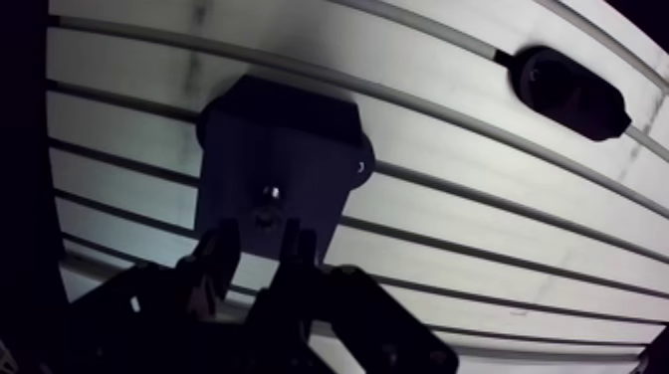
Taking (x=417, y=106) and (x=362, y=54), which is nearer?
(x=362, y=54)

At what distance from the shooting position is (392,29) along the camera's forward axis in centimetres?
20.9

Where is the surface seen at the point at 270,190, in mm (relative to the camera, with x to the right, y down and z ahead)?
(-30, -3, 187)

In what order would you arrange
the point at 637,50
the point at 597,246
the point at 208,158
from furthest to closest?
1. the point at 597,246
2. the point at 637,50
3. the point at 208,158

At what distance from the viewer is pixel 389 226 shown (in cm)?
28.4

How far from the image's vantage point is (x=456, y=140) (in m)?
0.247

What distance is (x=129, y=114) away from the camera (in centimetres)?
23.8

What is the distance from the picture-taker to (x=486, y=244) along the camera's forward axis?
294mm

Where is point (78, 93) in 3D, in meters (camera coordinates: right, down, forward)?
(-0.187, -0.077, 0.230)

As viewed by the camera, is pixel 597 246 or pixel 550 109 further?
pixel 597 246

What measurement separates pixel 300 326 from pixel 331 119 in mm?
124

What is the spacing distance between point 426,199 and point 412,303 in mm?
113

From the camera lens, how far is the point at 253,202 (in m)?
0.192

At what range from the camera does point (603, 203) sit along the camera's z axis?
0.894 feet

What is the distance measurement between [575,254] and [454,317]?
13.4 cm

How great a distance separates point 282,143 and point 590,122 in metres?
0.199

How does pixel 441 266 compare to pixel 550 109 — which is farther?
pixel 441 266

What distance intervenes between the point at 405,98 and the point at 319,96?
0.188ft

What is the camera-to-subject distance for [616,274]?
0.320m

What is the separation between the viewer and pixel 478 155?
0.252 m

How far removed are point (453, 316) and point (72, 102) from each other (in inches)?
14.98

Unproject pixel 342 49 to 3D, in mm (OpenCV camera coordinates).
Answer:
(7, -88, 216)

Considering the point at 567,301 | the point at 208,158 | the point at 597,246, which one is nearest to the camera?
the point at 208,158
